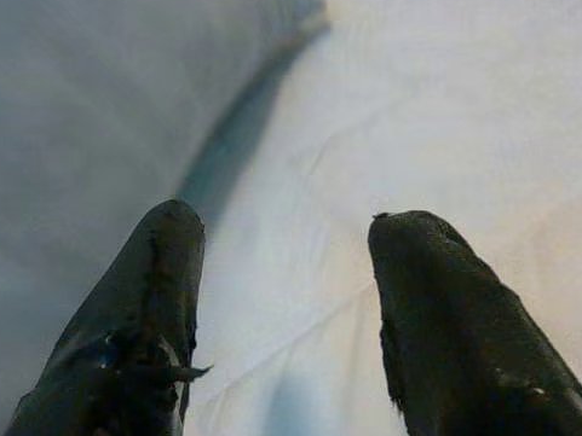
Need the farther of point (493, 7) and point (559, 176) from the camera. Answer: Point (493, 7).
Need the farther of point (237, 56) and point (286, 366) from the camera. Answer: Point (237, 56).
Need the farther of point (397, 320) and point (571, 279) from the camera. Answer: Point (571, 279).
